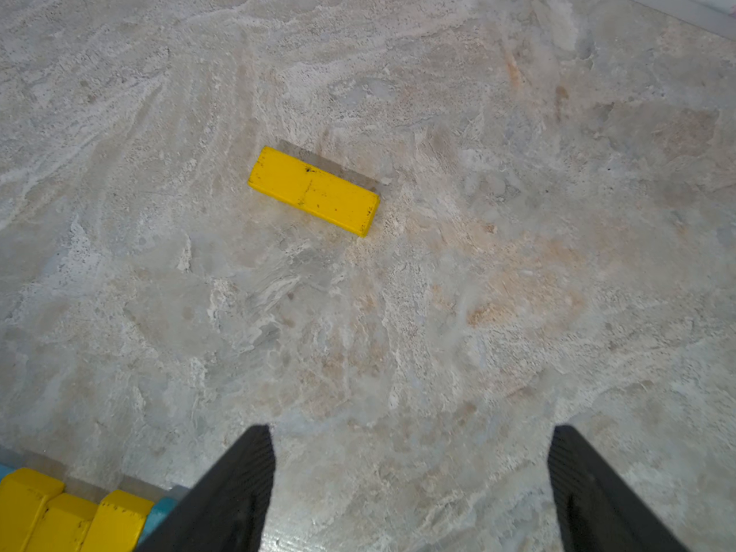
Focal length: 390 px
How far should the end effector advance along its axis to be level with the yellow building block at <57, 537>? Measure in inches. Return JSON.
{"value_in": 2.5}
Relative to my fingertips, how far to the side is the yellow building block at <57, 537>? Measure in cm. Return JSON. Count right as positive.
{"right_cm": -21.5}
